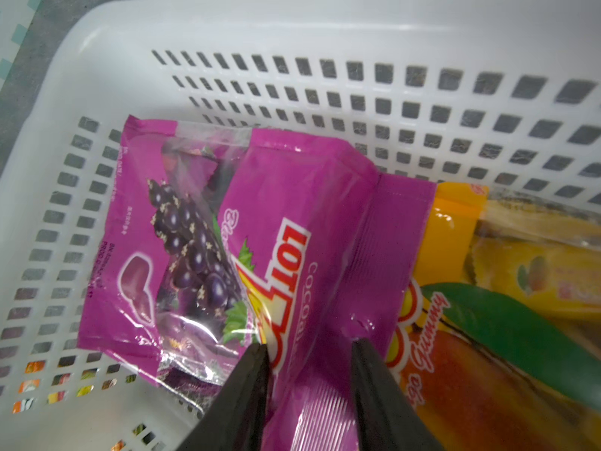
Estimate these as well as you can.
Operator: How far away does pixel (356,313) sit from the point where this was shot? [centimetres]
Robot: Roughly 10.9 centimetres.
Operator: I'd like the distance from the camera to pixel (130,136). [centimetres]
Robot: About 14.8 centimetres from the camera.
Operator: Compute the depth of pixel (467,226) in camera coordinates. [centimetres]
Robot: That's 10.6 centimetres.
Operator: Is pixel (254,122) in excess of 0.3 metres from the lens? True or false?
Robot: false
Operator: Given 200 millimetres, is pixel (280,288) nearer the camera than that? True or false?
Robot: true
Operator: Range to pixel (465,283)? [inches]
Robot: Pixel (465,283) sits about 4.1 inches away.
